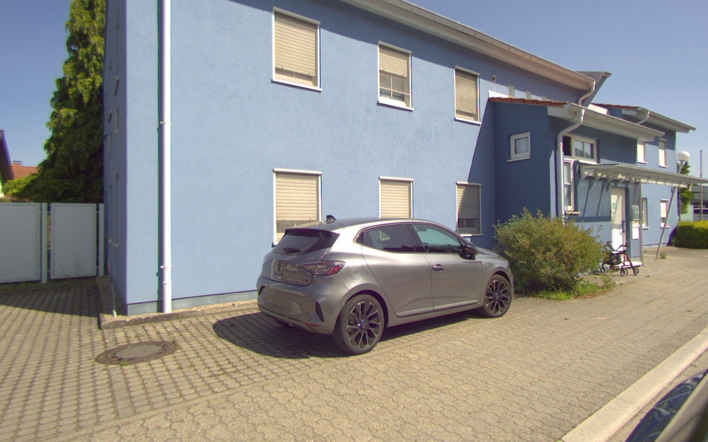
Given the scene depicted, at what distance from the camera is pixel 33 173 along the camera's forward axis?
42.9 ft

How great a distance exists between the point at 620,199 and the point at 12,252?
52.4 feet

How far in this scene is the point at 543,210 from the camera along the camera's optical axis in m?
9.35

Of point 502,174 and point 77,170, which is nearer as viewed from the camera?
point 502,174

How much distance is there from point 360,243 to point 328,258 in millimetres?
437

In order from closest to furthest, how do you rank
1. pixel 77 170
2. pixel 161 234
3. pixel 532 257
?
1. pixel 161 234
2. pixel 532 257
3. pixel 77 170

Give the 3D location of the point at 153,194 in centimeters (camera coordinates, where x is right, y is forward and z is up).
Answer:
(-295, 574, 38)

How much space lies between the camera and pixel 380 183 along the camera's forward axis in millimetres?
8190

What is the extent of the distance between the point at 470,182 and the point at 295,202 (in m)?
4.84

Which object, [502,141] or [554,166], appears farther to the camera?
[502,141]

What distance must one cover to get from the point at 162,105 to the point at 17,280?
6717 millimetres

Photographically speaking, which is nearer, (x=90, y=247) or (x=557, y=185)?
(x=557, y=185)

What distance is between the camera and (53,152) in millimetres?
13192

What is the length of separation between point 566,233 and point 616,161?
17.5 feet

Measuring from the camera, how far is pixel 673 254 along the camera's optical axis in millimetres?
14670

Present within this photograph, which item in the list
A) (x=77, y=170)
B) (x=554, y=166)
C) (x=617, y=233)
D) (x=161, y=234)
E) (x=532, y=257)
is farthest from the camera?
(x=77, y=170)

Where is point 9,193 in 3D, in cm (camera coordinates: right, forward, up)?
(-1100, 1241, 84)

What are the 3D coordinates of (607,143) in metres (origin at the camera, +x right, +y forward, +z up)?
(6.93, 10.77, 2.05)

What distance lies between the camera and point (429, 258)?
4857 mm

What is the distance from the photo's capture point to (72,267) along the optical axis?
9.73m

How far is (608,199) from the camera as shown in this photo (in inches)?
423

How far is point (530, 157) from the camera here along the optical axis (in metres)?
9.62

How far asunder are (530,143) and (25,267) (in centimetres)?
1245
